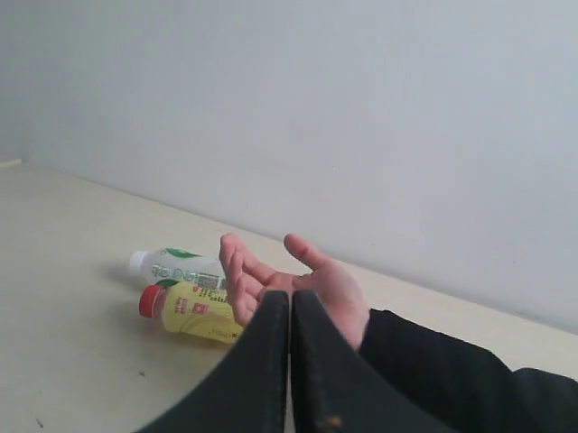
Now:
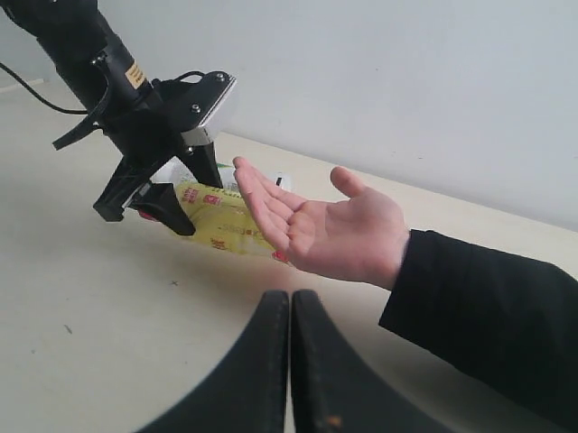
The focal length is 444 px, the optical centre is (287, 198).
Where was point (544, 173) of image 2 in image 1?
[482, 261]
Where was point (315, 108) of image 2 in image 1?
[280, 196]
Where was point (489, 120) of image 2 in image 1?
[433, 213]
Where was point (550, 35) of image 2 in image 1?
[478, 146]
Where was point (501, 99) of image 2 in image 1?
[441, 196]
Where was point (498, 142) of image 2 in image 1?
[441, 232]
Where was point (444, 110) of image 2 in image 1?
[394, 203]
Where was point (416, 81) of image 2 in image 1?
[369, 178]
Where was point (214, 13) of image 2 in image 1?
[190, 111]
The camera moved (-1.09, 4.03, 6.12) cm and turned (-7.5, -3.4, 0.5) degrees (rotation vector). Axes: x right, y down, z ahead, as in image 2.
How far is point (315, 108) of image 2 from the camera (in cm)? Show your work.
In image 1: (280, 196)
Lens distortion: small
Corrected for the turn = (280, 196) rotated by (7.5, 3.4, -0.5) degrees = (306, 137)
Shift in y = 137 - 108 = 29 px
Pixels from centre = 137 - 198 = -61 px
Depth = (focal length * move down - pixels from centre * move ahead) / shift = (444 * 4.03 - (-61) * 6.12) / 29 = (1789.32 - (-373.32)) / 29 = 2162.64 / 29 = 74.6 cm
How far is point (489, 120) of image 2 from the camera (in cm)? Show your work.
In image 1: (433, 213)
Lens distortion: small
Corrected for the turn = (433, 213) rotated by (7.5, 3.4, -0.5) degrees = (463, 153)
Shift in y = 153 - 120 = 33 px
Pixels from centre = 153 - 198 = -45 px
Depth = (focal length * move down - pixels from centre * move ahead) / shift = (444 * 4.03 - (-45) * 6.12) / 33 = (1789.32 - (-275.4)) / 33 = 2064.72 / 33 = 62.6 cm
